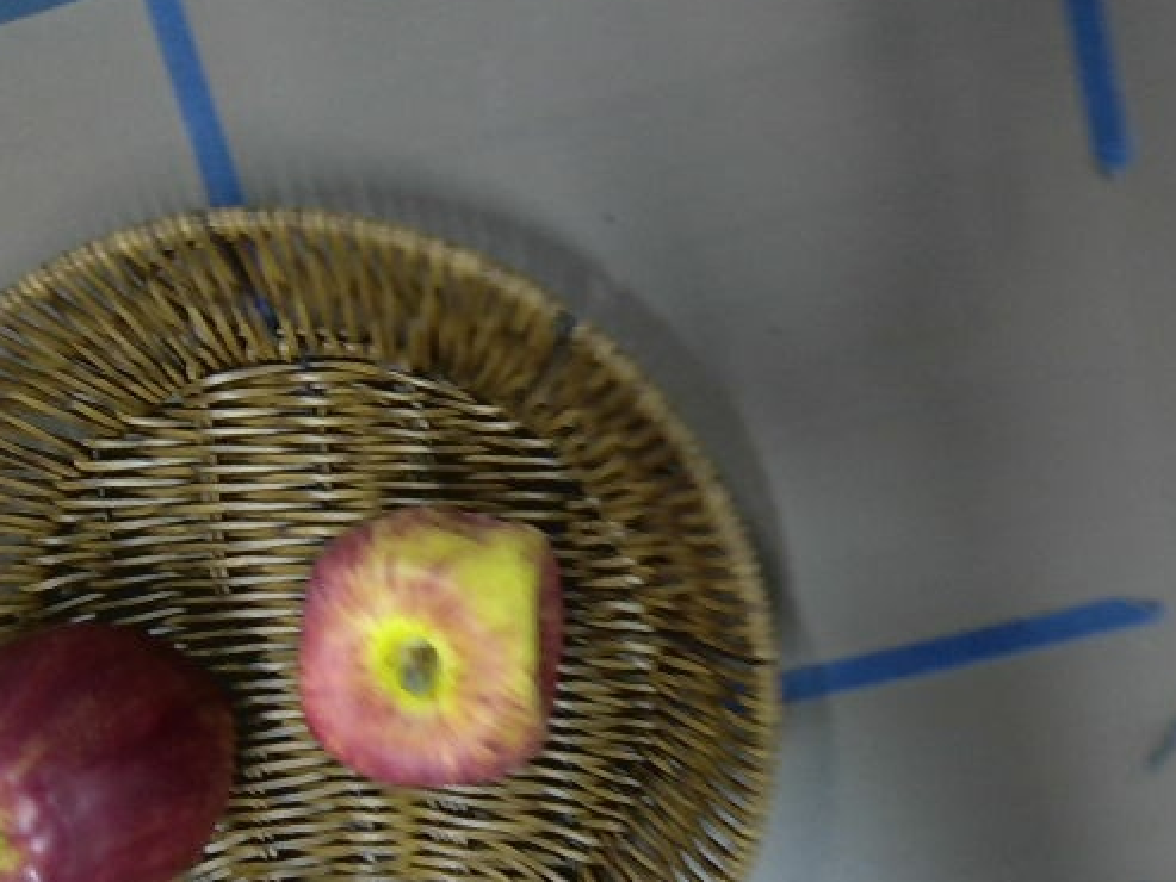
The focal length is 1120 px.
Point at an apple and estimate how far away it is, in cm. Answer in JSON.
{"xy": [432, 613], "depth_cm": 25.8}
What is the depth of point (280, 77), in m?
0.294
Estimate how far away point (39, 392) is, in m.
0.296
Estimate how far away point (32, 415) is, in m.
0.301
